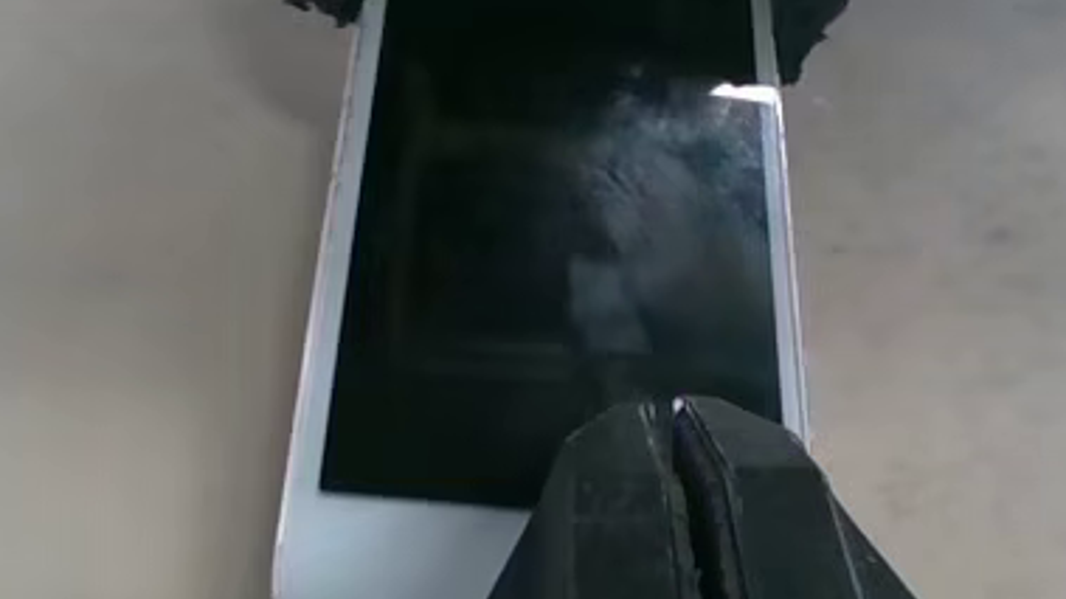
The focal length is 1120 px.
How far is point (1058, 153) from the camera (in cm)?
17.2
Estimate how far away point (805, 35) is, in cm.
15.1
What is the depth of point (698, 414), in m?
0.087
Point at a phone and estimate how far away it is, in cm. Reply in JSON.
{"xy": [558, 246], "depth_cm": 12.7}
